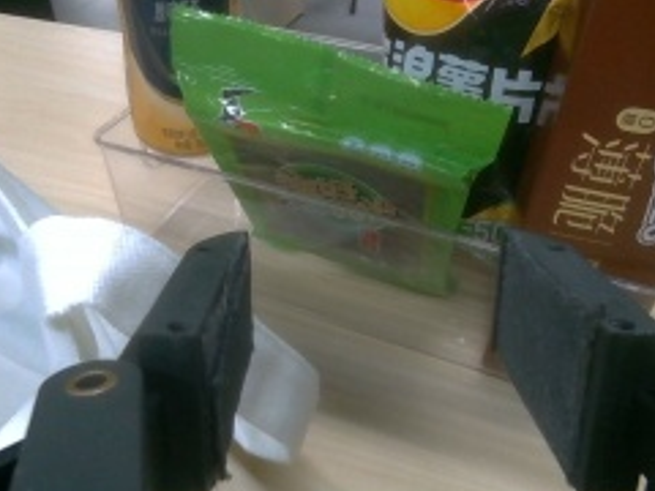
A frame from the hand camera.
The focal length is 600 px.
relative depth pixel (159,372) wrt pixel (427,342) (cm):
-21.1
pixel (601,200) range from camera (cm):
19.5
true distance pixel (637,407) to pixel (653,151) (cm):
13.4
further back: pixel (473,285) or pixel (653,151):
pixel (473,285)
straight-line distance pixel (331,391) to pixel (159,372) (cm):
20.2
